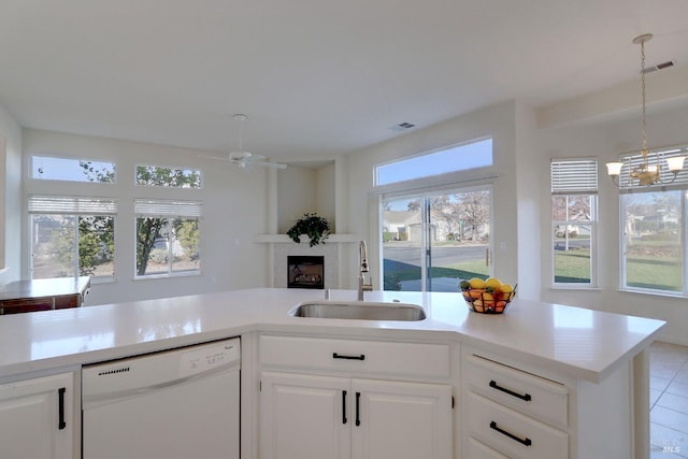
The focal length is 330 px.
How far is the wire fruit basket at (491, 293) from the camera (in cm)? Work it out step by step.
Endpoints: (460, 291), (515, 293)
True size: about 28.6 cm
Apparent size = sqrt((515 - 460)^2 + (293 - 291)^2) = 55 px
Distance = focal length * true size / apparent size = 330 * 28.6 / 55 = 171.6 cm
